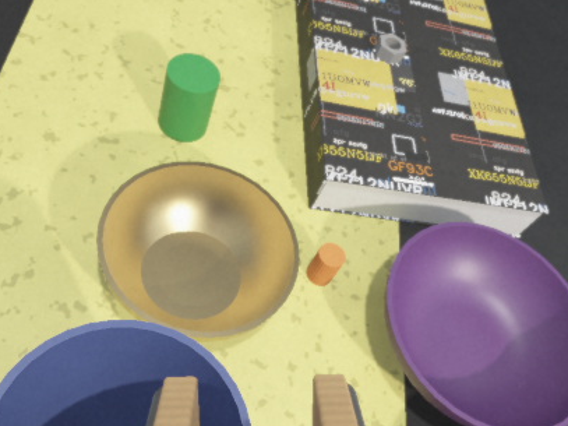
I want to know how far the bowl seen at column 197, row 250 is from the camera. Tell me briefly.

The depth is 36.0 cm.

What is the depth value of the cylinder seen at column 187, row 97? Tell me briefly.

37.3 cm from the camera.

Which of these two is further from the camera: the spot at pixel column 126, row 112, the spot at pixel column 348, row 6? Tell me briefly.

Farther: the spot at pixel column 348, row 6

How far into the scene is the cap seen at column 325, row 264, counting from the camera? Tell me briefly.

Estimated at 35.6 cm.

i need the depth for the spot at pixel column 67, row 340
Tell me briefly.

20.9 cm from the camera.

Can you tell how far the spot at pixel column 339, row 10 is from the camera? Tell me briefly.

That's 47.6 cm.

The spot at pixel column 338, row 90 — depth? Tell me briefly.

I'd say 42.7 cm.

I'd like the distance from the camera to the spot at pixel column 113, row 214. Tell me briefly.

Roughly 32.7 cm from the viewpoint.

